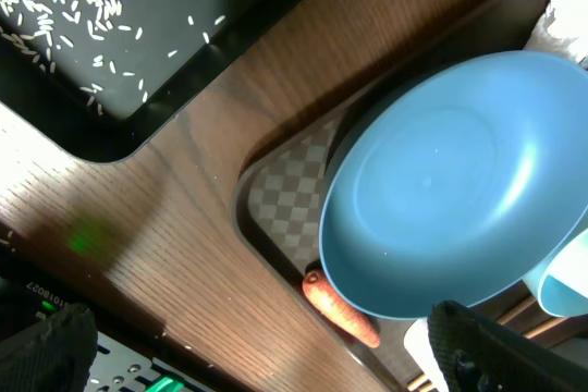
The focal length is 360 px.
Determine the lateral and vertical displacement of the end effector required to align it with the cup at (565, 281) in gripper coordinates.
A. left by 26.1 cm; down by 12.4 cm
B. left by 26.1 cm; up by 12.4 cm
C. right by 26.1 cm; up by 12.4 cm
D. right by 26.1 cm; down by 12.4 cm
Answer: D
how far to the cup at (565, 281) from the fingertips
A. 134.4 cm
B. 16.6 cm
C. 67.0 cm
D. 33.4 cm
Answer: D
